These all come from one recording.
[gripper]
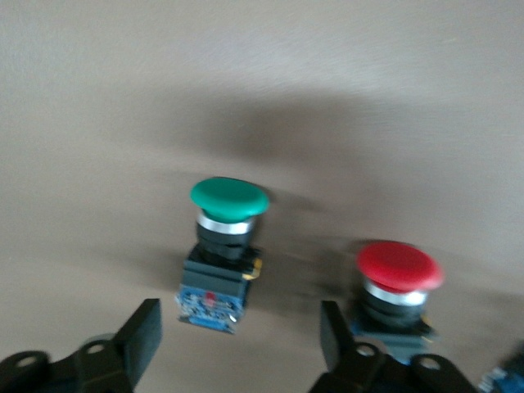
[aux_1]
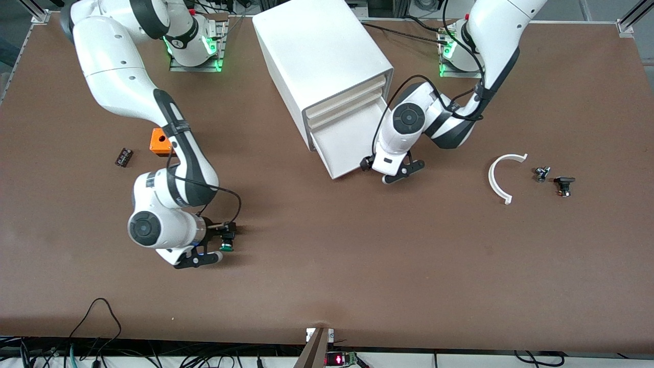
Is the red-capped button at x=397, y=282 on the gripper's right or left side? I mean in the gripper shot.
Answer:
Right!
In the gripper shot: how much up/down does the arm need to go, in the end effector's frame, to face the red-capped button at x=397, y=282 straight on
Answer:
Jog 0.021m up.
